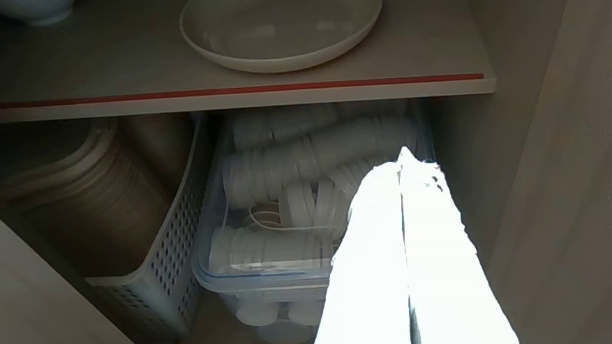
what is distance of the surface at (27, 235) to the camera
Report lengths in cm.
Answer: 39.9 cm
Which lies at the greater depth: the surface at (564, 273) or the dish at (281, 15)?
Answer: the dish at (281, 15)
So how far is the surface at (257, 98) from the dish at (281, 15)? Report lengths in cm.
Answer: 13.7 cm
